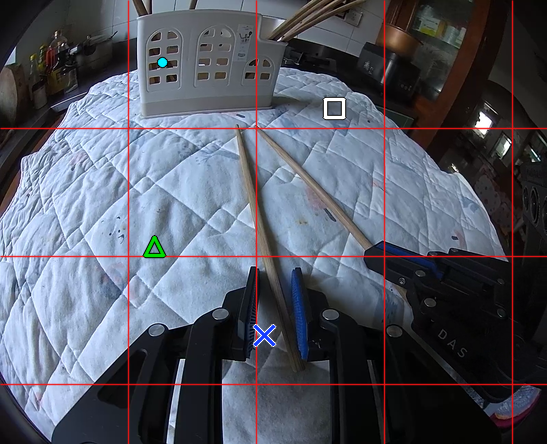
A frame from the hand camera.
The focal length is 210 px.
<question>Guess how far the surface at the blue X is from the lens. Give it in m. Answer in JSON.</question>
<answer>{"estimate_m": 0.105}</answer>
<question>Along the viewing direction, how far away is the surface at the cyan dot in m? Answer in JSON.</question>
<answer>{"estimate_m": 0.166}</answer>
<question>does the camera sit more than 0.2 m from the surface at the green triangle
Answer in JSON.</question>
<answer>{"estimate": false}</answer>
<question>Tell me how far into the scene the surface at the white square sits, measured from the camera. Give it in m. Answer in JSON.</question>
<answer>{"estimate_m": 0.350}</answer>
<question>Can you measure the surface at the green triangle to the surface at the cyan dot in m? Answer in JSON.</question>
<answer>{"estimate_m": 0.211}</answer>
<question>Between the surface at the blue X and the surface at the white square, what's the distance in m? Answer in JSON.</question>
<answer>{"estimate_m": 0.389}</answer>
